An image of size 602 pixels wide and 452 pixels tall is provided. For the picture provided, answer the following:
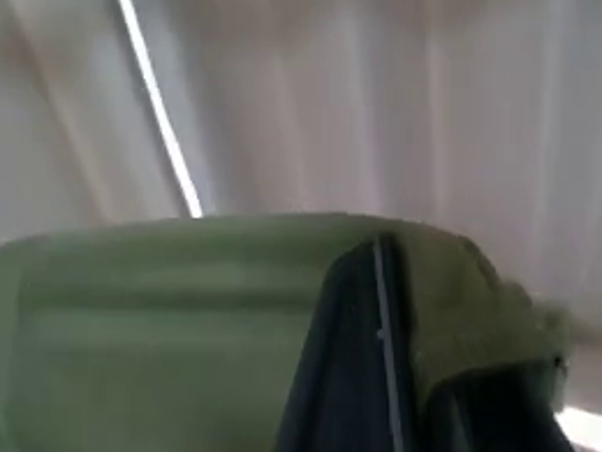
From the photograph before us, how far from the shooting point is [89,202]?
85.2 cm

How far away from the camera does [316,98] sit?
2.460ft

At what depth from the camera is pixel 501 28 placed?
703 mm

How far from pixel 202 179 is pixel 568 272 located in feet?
1.537

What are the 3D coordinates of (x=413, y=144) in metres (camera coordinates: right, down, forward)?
(0.118, -0.083, 0.791)

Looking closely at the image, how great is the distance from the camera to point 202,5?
2.233 ft

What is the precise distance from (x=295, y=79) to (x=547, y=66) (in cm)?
24.2

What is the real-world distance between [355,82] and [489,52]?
0.130 meters

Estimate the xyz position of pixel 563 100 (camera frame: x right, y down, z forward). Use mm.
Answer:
(264, -125, 755)

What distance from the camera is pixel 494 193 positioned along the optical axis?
83.2 centimetres

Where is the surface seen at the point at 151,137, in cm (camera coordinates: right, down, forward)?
(-14.6, -8.5, 75.7)

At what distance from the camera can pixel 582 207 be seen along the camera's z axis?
85.5 cm

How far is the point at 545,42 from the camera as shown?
2.333 ft

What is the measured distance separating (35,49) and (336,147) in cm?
29.9

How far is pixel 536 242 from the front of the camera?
2.889 ft

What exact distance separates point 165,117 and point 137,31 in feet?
0.299

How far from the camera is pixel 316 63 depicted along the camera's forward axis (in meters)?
0.723

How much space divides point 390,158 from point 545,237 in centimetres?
22.8
